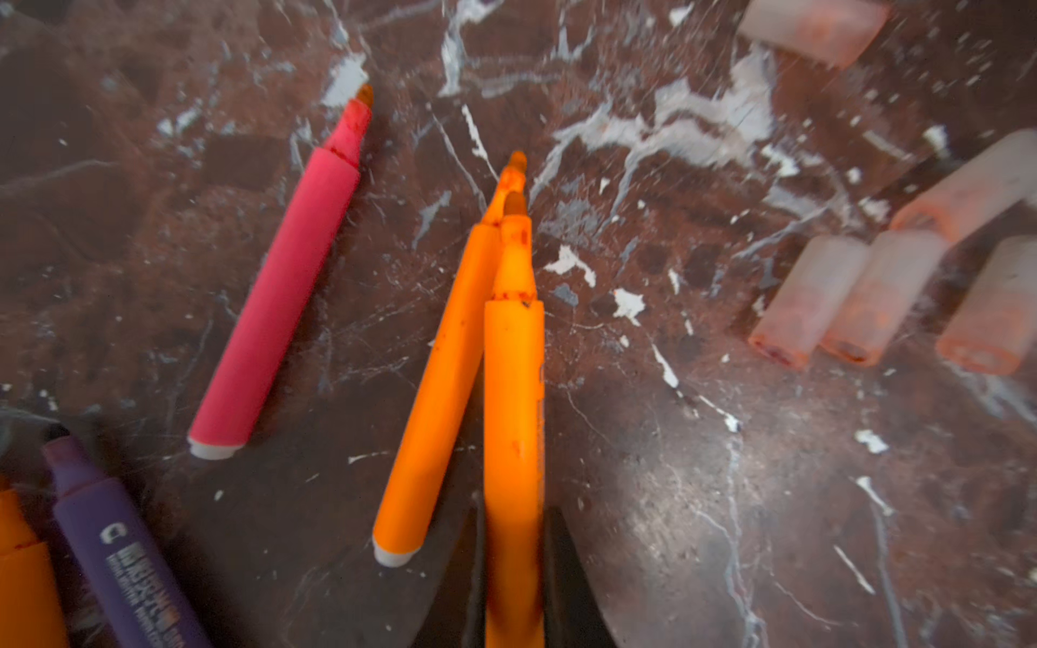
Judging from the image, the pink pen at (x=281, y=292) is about 12.4 centimeters long.
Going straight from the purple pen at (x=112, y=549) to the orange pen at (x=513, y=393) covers 14.0 centimeters.
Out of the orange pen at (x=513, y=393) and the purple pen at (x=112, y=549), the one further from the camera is the purple pen.
